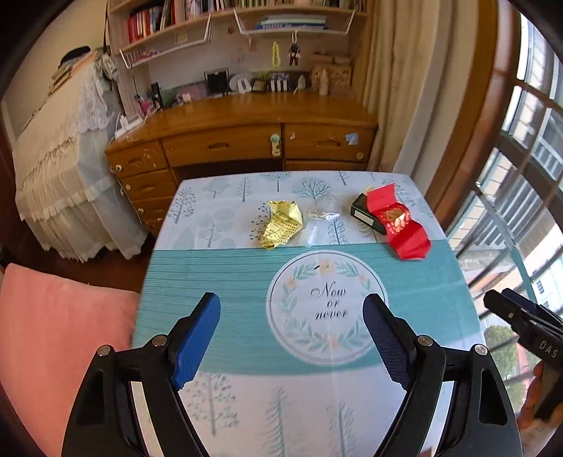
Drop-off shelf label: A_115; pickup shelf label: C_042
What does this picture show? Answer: It shows a gripper above a cloth-covered table with a few small items on it, in a room with wooden furniture.
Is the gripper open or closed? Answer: The gripper is open.
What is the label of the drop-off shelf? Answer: A_115
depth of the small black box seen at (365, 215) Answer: about 0.431 meters
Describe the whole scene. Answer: A black gripper with blue pads reaches over a table covered with a white and teal patterned cloth. A yellow packet, a clear plastic item, a small dark box and a shiny red item lie near the far side of the table. Behind it are a wooden cabinet with drawers and shelves holding books, with a window on the right.
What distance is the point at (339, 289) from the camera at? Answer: about 0.358 meters
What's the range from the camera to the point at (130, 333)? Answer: about 0.415 meters
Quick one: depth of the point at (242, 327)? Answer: about 0.320 meters
